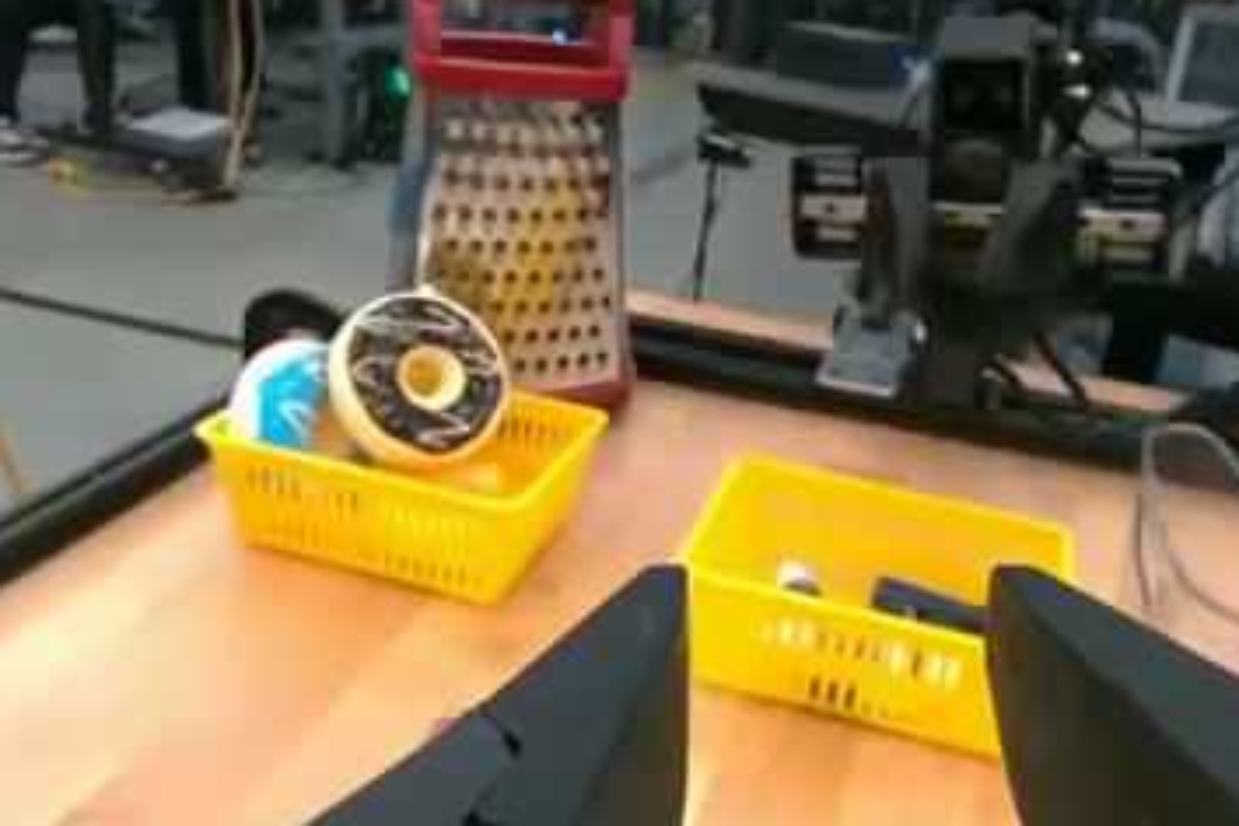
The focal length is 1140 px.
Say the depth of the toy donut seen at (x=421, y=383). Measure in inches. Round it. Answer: I'd estimate 20 in.
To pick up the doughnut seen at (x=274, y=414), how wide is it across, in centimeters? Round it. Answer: 4 cm wide.
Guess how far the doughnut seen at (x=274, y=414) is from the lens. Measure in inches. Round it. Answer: The camera is 19 in from the doughnut seen at (x=274, y=414).
